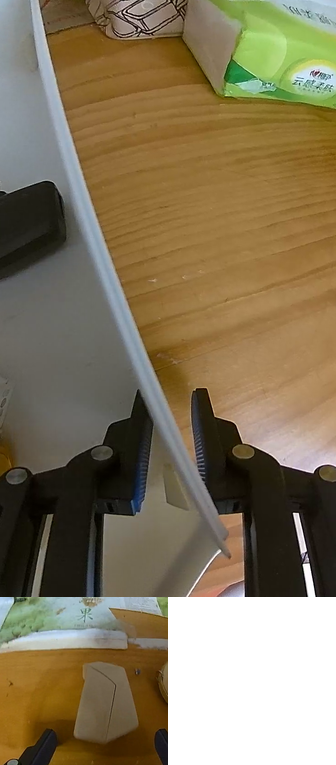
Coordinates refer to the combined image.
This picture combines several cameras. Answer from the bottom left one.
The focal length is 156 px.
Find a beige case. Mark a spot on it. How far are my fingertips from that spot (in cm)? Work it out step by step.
Where the fingertips would meet: at (103, 730), depth ≈ 13.1 cm
Beige case: at (105, 703), depth ≈ 10.9 cm
Ahead = object depth − fingertip depth = 10.9 − 13.1 = -2.2 cm
Right of the fingertips ≈ 0.1 cm
Down from the fingertips ≈ -2.5 cm
Total distance = √(ahead² + right² + down²) = √((-2.2)² + 0.1² + (-2.5)²) = 3.3 cm
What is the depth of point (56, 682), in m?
0.14
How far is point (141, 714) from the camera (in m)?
0.13
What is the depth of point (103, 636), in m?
0.16
